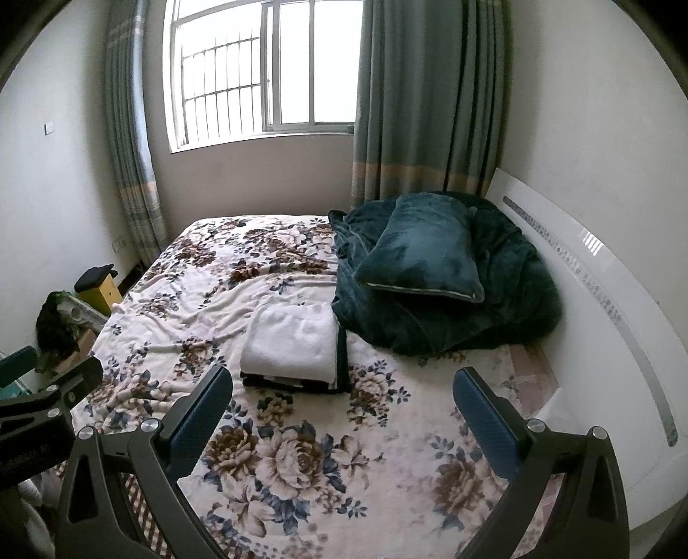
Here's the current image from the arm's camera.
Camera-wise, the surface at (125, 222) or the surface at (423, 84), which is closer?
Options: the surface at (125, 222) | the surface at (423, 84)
the surface at (423, 84)
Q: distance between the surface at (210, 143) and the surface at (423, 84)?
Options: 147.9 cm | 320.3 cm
147.9 cm
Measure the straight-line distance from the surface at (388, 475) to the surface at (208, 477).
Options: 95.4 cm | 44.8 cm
44.8 cm
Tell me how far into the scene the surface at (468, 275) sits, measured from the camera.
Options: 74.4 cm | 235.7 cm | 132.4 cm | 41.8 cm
74.4 cm
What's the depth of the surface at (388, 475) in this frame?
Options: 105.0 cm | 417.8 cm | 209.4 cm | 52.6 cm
52.6 cm
